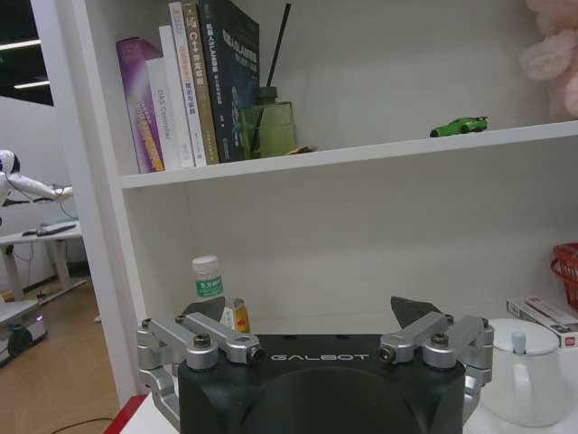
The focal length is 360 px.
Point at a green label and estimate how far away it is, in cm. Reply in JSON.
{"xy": [208, 288], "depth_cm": 54.9}
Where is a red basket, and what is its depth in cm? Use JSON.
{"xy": [564, 264], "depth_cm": 64.1}
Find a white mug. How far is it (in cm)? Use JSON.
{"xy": [525, 393], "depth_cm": 40.3}
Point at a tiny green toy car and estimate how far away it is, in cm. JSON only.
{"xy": [464, 126], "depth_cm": 50.2}
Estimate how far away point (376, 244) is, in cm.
73.7
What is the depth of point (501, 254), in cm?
71.6
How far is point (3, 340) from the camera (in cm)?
233.6
